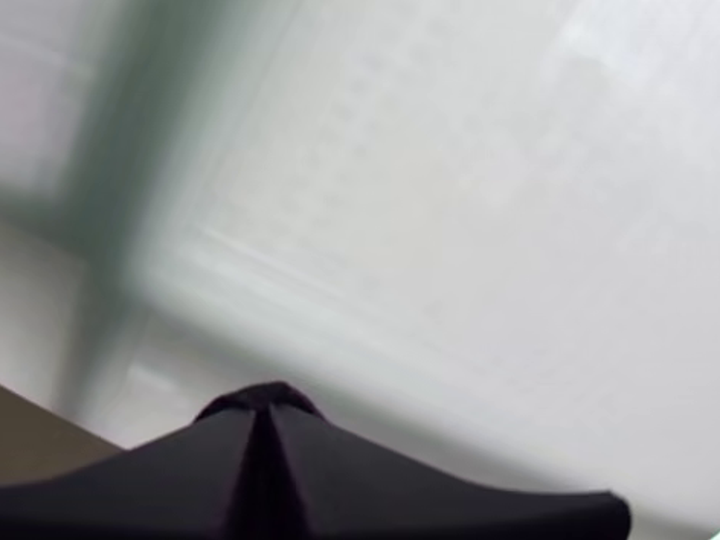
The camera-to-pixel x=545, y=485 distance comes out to 70.3 cm.
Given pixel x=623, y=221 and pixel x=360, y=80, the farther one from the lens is pixel x=623, y=221.
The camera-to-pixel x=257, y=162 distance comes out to 43.0 cm.
